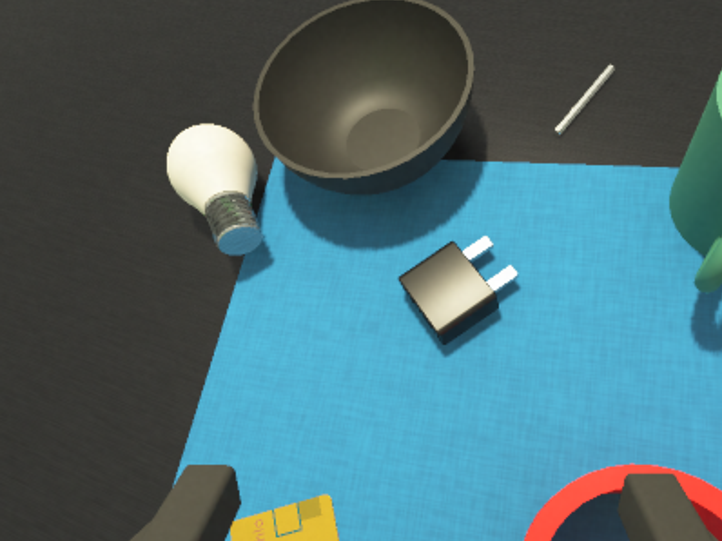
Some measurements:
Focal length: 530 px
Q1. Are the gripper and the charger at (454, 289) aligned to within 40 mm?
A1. yep

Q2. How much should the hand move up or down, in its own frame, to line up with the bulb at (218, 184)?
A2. A correction of 16 mm up.

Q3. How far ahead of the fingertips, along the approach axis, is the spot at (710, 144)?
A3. Roughly 153 mm ahead of the tips.

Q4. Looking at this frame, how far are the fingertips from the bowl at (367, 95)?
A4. 294 mm from the fingertips.

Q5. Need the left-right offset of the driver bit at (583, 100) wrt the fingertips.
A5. Something like 87 mm to the right.

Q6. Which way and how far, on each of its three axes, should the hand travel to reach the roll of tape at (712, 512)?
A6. 100 mm to the right, 69 mm down and 64 mm forward to reach the roll of tape at (712, 512).

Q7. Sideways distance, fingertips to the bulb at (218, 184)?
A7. Roughly 118 mm to the left for the bulb at (218, 184).

